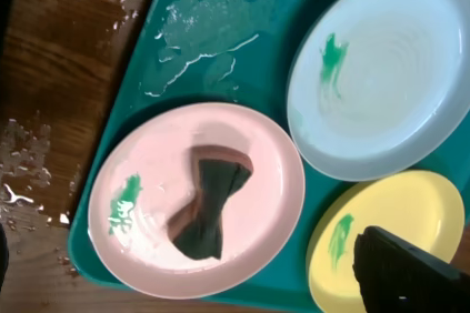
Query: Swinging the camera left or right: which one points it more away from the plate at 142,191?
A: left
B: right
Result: B
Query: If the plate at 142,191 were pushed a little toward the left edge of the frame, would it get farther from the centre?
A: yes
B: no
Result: A
